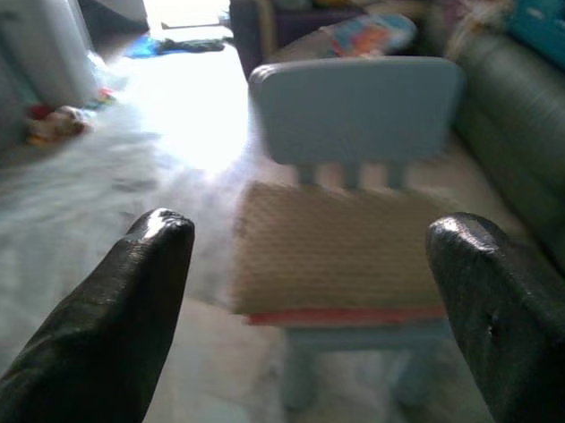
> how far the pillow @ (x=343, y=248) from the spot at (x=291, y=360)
Approx. 10.9 inches.
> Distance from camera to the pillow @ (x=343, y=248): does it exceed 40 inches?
No.
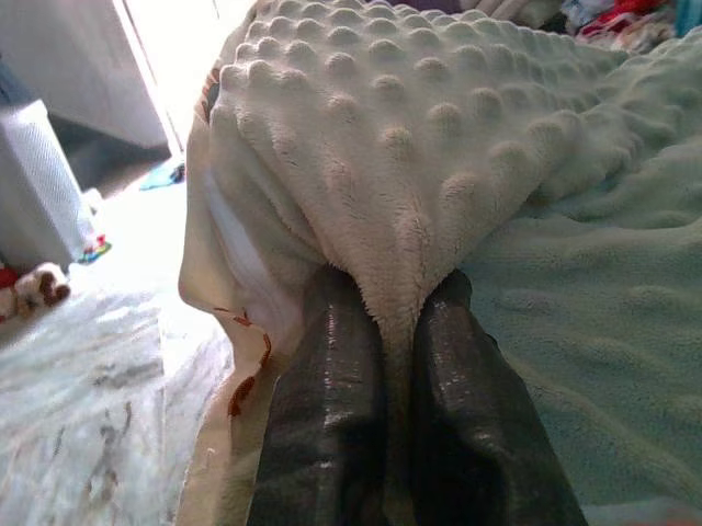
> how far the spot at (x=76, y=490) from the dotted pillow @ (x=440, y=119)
Approx. 40.9 inches.
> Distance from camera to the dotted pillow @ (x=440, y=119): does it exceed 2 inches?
Yes.
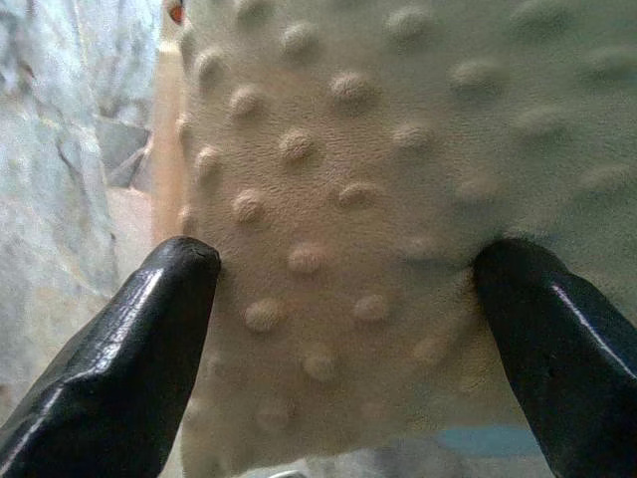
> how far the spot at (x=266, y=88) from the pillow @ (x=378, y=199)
Approx. 1.5 inches.
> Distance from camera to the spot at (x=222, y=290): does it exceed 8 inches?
No.
